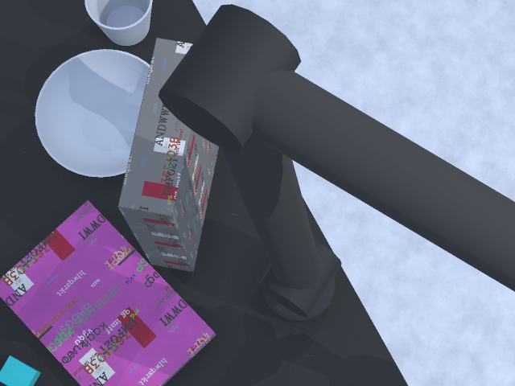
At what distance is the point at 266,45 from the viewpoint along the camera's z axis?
68.3 cm

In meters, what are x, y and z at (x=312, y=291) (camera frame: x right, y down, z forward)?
(0.065, 0.115, 1.174)

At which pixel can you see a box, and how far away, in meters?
(166,173), 1.023 meters

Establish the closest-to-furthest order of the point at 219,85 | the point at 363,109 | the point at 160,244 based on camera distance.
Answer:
the point at 219,85
the point at 160,244
the point at 363,109

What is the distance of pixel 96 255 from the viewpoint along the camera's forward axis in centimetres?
128.2

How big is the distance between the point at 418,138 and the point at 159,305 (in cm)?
119.8

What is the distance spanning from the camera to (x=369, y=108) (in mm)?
2341

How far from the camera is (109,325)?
4.127 feet

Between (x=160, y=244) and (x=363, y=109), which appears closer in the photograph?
(x=160, y=244)

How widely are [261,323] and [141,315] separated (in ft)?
0.51

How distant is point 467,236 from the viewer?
0.68 m

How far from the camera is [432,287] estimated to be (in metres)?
2.23

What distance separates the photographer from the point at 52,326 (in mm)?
1258

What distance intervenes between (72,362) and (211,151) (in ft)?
1.03

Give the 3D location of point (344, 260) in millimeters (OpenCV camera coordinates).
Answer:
(196, 151, 2247)

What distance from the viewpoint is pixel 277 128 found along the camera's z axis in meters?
0.69

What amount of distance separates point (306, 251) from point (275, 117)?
389 millimetres

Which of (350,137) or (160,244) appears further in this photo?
(160,244)
